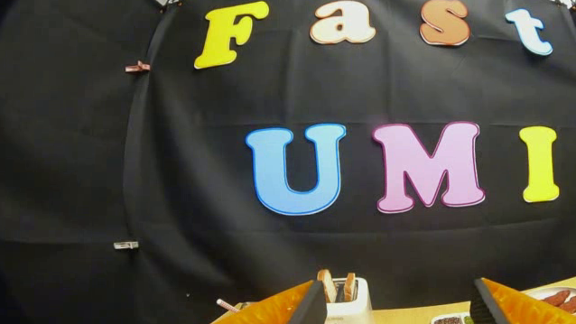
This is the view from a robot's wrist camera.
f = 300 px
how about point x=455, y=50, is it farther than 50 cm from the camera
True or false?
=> True
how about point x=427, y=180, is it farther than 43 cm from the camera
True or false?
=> True
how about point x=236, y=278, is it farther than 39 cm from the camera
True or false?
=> True
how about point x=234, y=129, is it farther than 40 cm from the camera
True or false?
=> True
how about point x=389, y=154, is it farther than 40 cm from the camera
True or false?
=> True
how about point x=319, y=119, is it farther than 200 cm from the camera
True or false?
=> False
